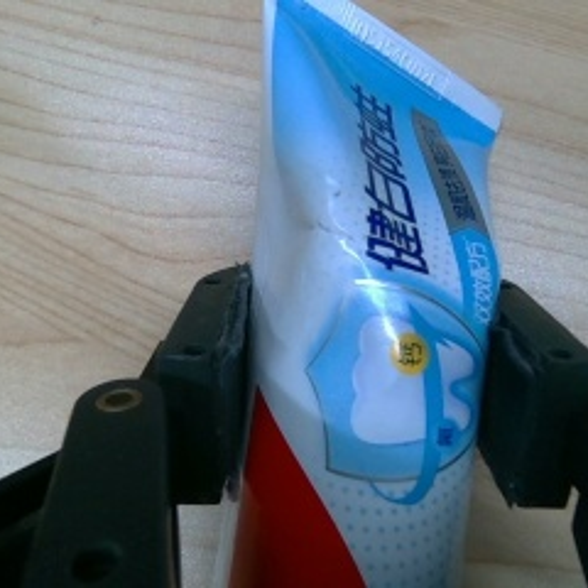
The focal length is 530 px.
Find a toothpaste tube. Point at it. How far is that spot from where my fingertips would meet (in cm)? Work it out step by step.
Where the fingertips would meet: pixel (349, 324), depth ≈ 11.2 cm
Toothpaste tube: pixel (376, 253), depth ≈ 6.8 cm
Forward = object depth - fingertip depth = 6.8 - 11.2 = -4.4 cm
Right of the fingertips ≈ 0.0 cm
Down from the fingertips ≈ -1.2 cm
Distance = sqrt(forward^2 + right^2 + down^2) = sqrt((-4.4)^2 + 0.0^2 + (-1.2)^2) = 4.6 cm
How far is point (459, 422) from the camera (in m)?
0.065
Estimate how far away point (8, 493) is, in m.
0.063
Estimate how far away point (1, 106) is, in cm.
12.1
